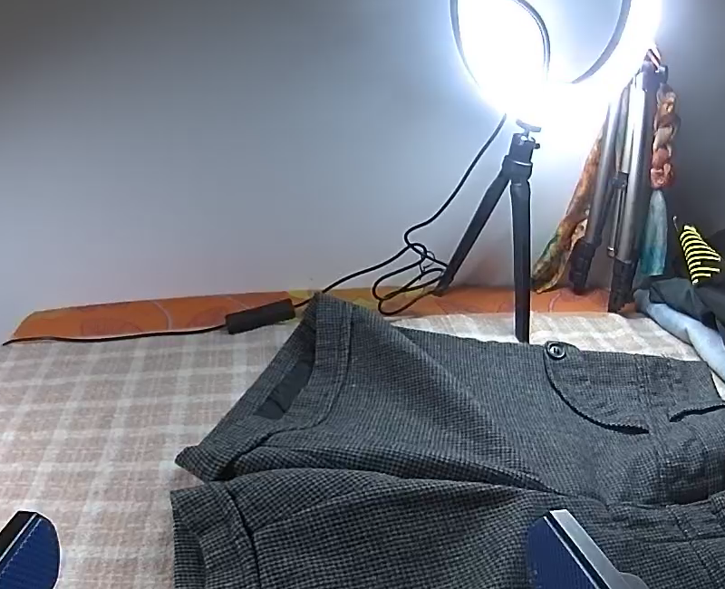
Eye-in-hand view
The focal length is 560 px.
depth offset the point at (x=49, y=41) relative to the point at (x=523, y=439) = 11 centimeters
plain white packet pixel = not in this picture
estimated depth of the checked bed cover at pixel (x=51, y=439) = 37 centimeters
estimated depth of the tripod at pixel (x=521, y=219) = 54 centimeters
